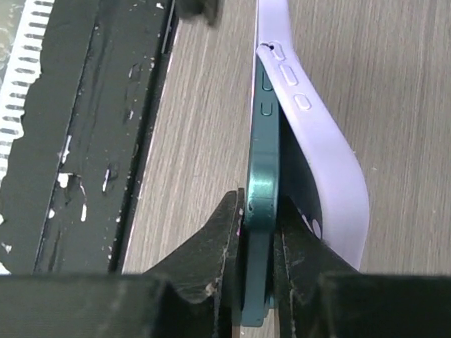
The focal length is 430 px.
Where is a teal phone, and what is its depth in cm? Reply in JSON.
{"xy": [263, 157], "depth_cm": 11.0}
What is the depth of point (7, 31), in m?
0.385
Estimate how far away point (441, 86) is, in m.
0.389
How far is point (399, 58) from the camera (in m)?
0.393
